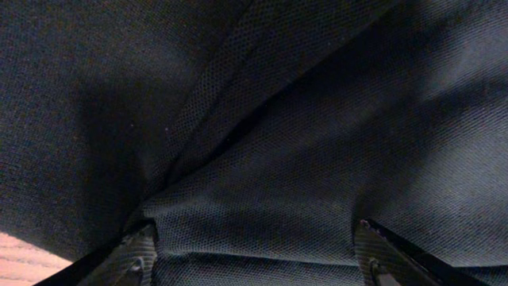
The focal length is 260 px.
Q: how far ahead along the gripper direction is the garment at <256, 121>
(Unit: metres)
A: approximately 0.017 metres
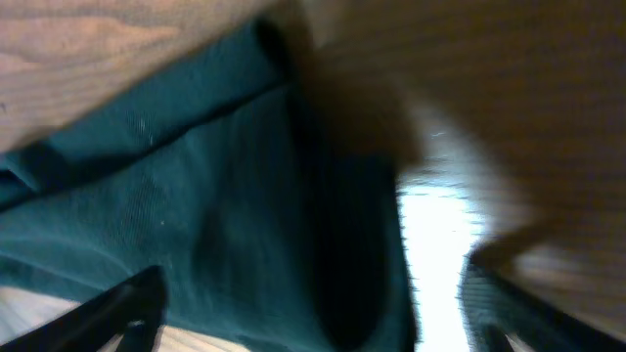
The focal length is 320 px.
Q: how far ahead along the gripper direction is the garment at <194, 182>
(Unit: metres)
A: approximately 0.024 metres
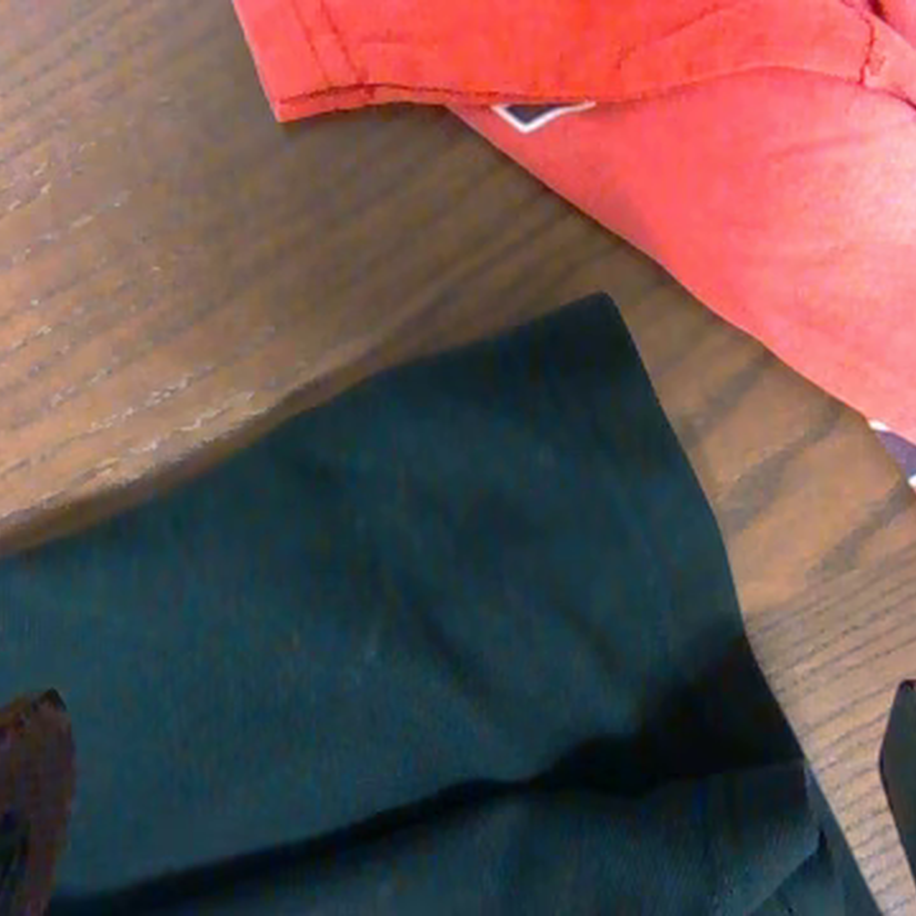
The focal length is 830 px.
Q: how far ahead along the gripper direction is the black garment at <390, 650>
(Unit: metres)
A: approximately 0.075 metres
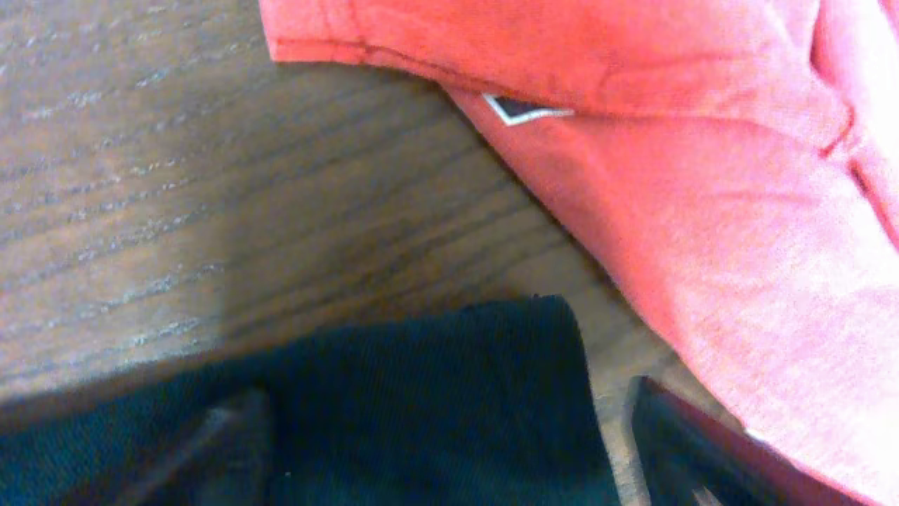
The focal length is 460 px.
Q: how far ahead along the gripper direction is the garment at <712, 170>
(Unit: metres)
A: approximately 0.029 metres
